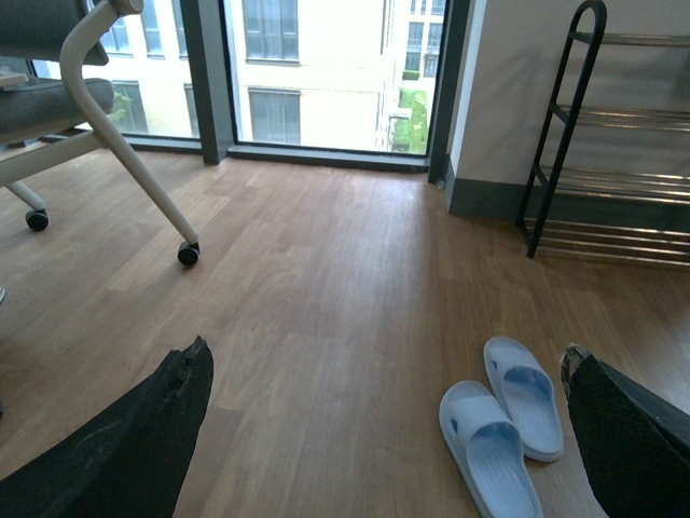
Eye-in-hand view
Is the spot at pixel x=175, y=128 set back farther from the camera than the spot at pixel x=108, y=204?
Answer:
Yep.
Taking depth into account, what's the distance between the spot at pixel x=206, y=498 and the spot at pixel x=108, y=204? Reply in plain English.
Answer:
distance from the spot at pixel x=206, y=498 to the spot at pixel x=108, y=204 is roughly 43.7 inches
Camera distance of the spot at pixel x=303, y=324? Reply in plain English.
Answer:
The spot at pixel x=303, y=324 sits 34.2 inches from the camera.
